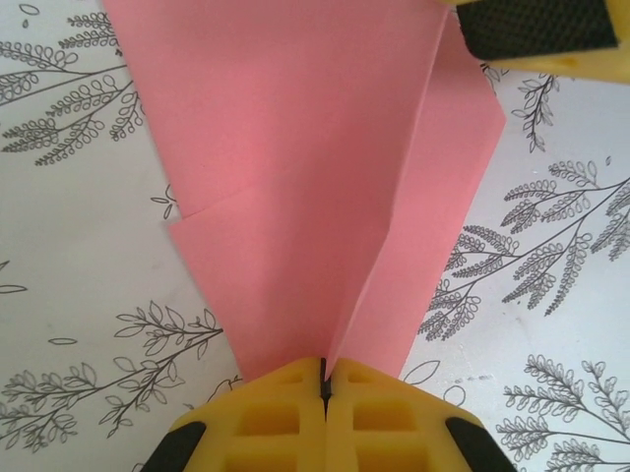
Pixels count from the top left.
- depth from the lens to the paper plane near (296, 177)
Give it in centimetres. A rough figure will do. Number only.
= 10
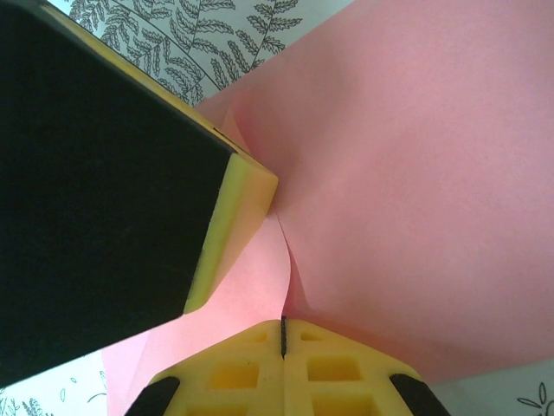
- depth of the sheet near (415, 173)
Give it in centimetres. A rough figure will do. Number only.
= 8
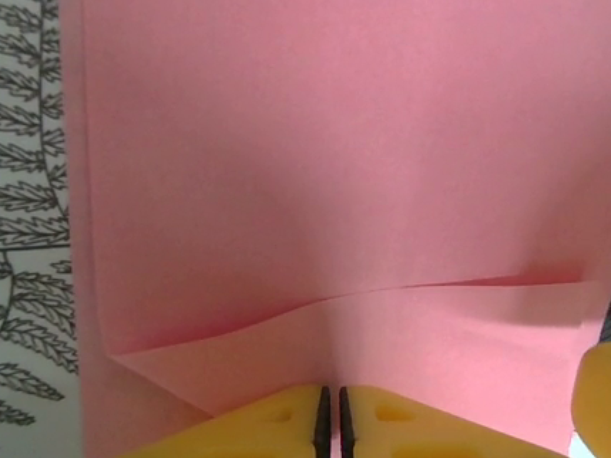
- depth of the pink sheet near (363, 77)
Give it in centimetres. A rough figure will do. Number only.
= 8
